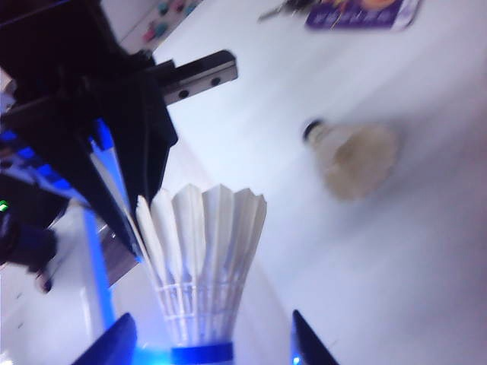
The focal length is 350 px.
For my lab report, what is the width of the badminton ball at (355,155) in inches? Digits only.
2.6

distance camera the badminton ball at (355,155)
[inches] Digits only.
11.0

